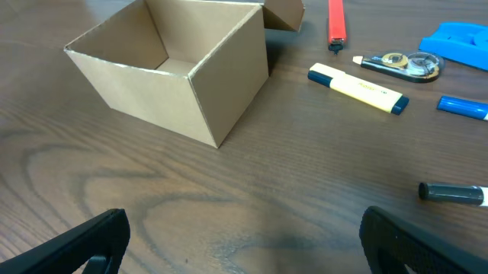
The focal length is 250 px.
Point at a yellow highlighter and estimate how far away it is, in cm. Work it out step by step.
Position in the image: (389, 100)
Edge pixels: (310, 69), (404, 107)
Apparent span = √((404 - 310)² + (107 - 69)²) = 101 px
Actual span ≈ 11.5 cm
Distance from the camera = focal length × actual span / apparent span = 250 × 11.5 / 101 = 28.5 cm
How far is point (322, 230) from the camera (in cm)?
20.4
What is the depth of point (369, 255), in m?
0.09
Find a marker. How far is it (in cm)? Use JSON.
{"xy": [436, 192], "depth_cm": 19.6}
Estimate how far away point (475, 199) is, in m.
0.19
